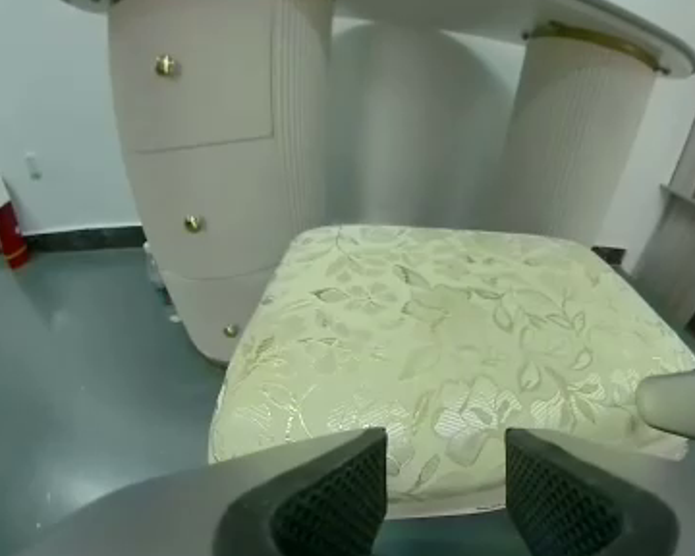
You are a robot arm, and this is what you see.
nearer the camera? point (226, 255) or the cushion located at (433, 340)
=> cushion located at (433, 340)
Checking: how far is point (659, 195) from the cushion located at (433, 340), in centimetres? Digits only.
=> 143.0
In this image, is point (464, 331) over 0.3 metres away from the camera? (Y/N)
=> N
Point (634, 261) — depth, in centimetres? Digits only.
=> 94.9
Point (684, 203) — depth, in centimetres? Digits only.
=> 64.8
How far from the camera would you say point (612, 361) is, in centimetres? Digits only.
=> 13.9
